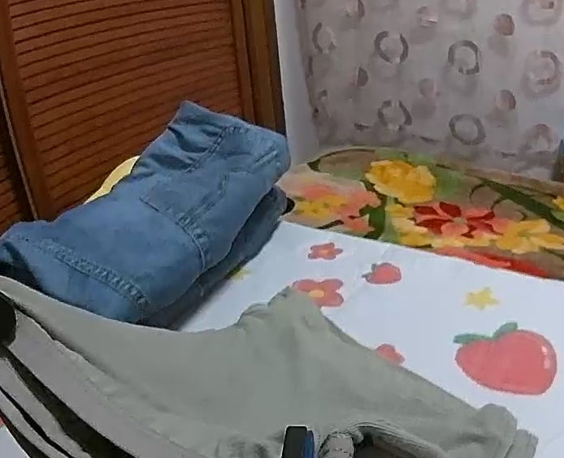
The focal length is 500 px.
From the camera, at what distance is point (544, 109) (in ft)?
5.95

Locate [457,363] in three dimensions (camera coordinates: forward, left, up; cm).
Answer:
(35.1, -12.9, -9.7)

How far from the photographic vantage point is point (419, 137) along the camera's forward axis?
216.2cm

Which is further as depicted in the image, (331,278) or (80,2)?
(80,2)

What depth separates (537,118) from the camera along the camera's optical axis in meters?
1.84

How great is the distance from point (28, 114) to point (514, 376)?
2.871 feet

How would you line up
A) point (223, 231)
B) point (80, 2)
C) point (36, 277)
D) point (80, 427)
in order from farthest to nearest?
1. point (80, 2)
2. point (223, 231)
3. point (36, 277)
4. point (80, 427)

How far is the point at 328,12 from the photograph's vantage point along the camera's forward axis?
2.14 metres

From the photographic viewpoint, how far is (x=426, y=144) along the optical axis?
2160 millimetres

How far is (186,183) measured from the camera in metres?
0.48

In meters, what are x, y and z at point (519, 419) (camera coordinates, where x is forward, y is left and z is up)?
(0.294, -0.157, -0.121)

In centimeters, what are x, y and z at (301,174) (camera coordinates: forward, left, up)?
(137.9, -5.2, 14.9)

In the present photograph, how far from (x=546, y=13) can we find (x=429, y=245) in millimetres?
1277

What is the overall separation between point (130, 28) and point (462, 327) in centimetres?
94.2

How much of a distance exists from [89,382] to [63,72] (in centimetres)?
89.8

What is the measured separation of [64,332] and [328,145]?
7.669 ft

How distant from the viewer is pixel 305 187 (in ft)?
4.23

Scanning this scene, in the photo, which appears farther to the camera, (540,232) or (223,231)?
(540,232)

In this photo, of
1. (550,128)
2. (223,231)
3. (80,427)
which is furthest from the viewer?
(550,128)

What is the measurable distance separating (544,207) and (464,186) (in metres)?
0.23

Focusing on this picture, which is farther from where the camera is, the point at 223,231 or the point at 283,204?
the point at 283,204

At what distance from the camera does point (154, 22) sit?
1071 mm

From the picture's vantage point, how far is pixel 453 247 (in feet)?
3.40
